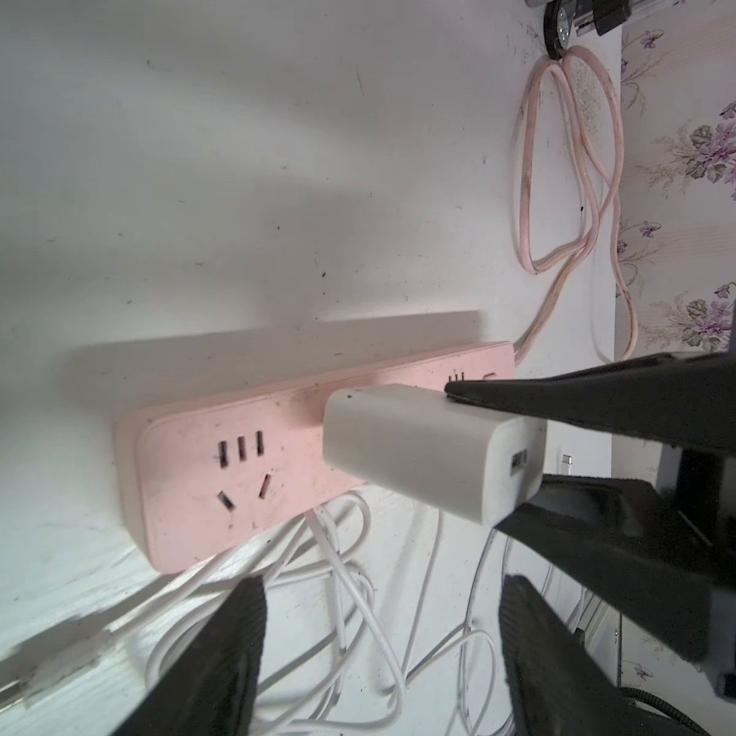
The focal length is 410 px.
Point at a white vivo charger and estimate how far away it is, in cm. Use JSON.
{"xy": [456, 456], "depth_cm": 10.7}
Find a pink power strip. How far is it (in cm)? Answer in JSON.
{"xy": [218, 461], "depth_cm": 12.9}
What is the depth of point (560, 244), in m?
0.405
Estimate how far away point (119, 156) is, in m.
0.128
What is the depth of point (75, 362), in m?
0.123
